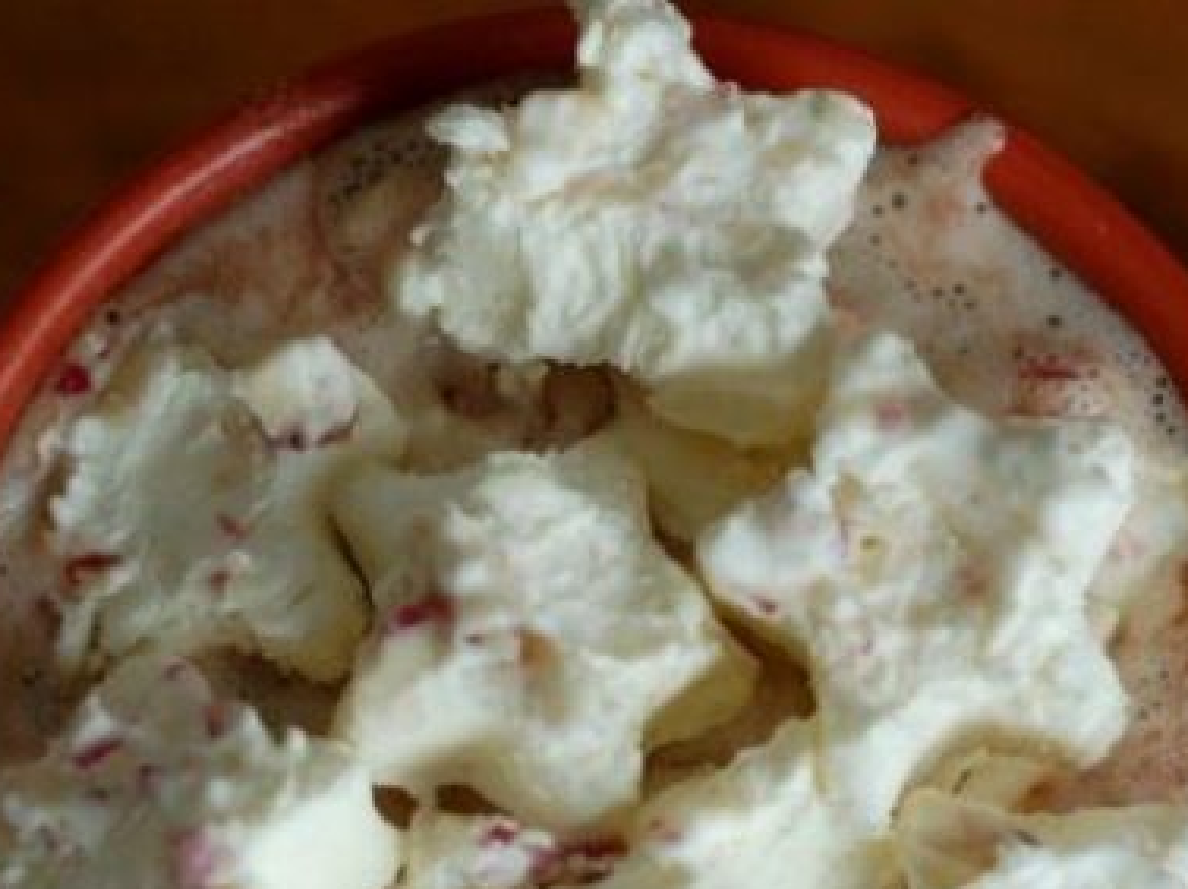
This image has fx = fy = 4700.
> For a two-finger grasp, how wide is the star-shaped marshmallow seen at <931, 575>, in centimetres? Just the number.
2.5
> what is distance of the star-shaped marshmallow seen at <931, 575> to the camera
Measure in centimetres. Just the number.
28.7
